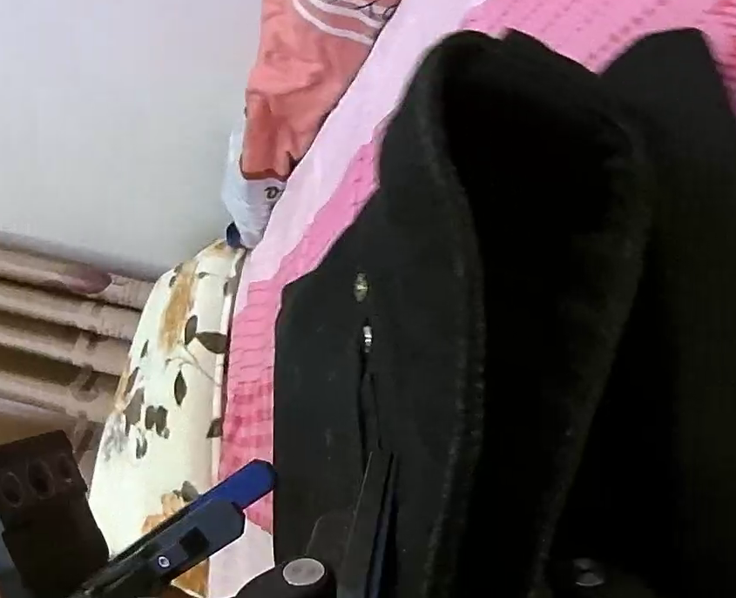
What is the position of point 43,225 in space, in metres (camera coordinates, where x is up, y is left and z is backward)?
(0.190, 0.816, -1.154)

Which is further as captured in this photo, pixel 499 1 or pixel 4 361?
pixel 4 361

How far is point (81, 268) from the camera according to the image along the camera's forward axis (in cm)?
125.0

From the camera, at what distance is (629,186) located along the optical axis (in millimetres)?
89

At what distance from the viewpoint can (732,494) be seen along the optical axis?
8.0 centimetres

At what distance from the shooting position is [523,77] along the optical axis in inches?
3.58

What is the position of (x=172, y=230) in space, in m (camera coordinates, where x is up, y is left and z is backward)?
(0.158, 0.447, -1.156)

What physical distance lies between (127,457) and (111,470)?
0.072 m

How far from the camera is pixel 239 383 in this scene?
2.299 ft

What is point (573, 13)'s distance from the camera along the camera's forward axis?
17.3 centimetres

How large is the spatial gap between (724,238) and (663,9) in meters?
0.083

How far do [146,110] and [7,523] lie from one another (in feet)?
2.534

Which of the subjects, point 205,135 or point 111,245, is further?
point 111,245

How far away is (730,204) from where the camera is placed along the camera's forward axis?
0.312ft

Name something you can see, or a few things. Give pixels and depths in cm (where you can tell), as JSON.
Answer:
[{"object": "pants", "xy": [530, 349]}, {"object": "flowered cushion", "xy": [164, 367], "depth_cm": 89.9}]

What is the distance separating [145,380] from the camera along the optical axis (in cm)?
94.8

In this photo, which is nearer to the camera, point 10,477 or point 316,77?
point 10,477

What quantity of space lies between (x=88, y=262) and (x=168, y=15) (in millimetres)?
855
